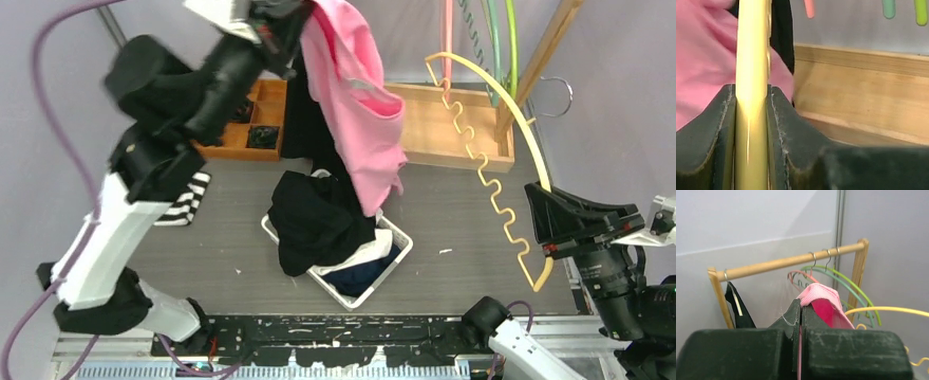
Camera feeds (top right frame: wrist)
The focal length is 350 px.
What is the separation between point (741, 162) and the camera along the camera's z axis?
0.115 m

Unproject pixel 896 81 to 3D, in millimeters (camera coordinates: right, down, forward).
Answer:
(205, -32, 809)

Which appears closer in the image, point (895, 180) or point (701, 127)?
point (895, 180)

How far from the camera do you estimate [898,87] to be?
0.794 meters

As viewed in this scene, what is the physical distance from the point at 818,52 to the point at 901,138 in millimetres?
341

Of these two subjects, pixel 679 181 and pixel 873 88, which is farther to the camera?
pixel 873 88

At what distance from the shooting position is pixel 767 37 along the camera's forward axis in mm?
139

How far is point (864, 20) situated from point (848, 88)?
7.53 inches

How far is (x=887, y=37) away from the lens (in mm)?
901

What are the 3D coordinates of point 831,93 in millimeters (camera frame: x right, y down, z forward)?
(64, -6, 820)

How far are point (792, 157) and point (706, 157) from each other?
18 mm

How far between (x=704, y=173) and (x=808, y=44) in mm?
868

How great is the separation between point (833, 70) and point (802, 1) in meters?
0.199

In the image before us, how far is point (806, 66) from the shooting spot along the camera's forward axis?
35.88 inches

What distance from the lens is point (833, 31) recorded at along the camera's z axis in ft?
3.086

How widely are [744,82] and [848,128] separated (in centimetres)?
57.0

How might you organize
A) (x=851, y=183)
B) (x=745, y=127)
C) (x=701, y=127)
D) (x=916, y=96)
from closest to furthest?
(x=851, y=183)
(x=701, y=127)
(x=745, y=127)
(x=916, y=96)

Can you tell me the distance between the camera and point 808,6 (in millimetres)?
391

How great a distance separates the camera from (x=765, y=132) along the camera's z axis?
0.399 ft

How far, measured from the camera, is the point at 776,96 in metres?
0.127

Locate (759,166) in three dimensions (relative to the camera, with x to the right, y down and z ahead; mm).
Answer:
(-14, 23, 115)

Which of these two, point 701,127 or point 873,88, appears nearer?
point 701,127

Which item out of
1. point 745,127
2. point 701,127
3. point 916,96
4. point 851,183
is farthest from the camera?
point 916,96
